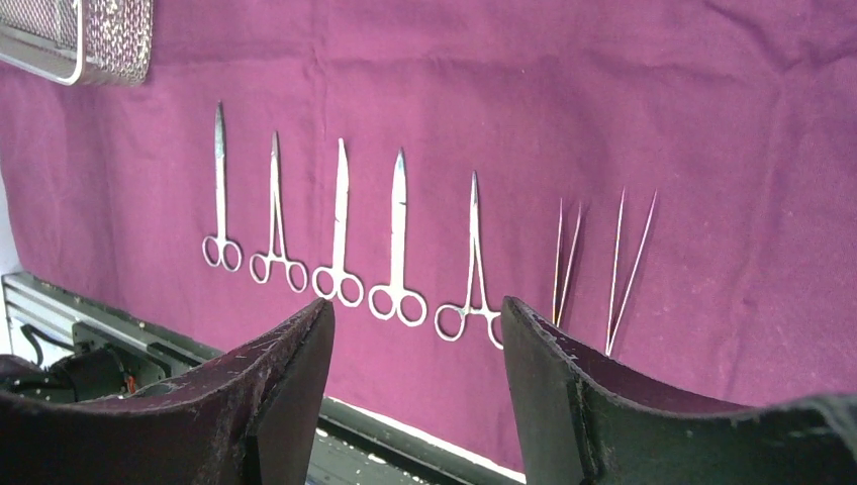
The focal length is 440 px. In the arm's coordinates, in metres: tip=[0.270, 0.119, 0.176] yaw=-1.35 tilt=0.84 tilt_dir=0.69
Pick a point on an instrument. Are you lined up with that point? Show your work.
Instrument: at (397, 292)
Where the gripper would land if lowered vertically: (530, 245)
Error right in the picture ≈ -0.104 m
Error up in the picture ≈ -0.044 m
Picture right, in the arm's axes = (cos(yaw), sin(yaw)) = (cos(-1.35), sin(-1.35)) = (0.219, -0.976)
Picture up, in the arm's axes = (-sin(yaw), cos(yaw)) = (0.976, 0.219)
Move = error right · picture right + error up · picture up = -0.104 · (0.219, -0.976) + (-0.044) · (0.976, 0.219) = (-0.066, 0.092) m
New position = tip + move = (0.270, 0.119) + (-0.066, 0.092) = (0.204, 0.211) m
Distance to move = √((-0.066)² + 0.092²) = 0.113 m
Lined up (within 0.02 m)? 0.113 ≥ 0.02, so no
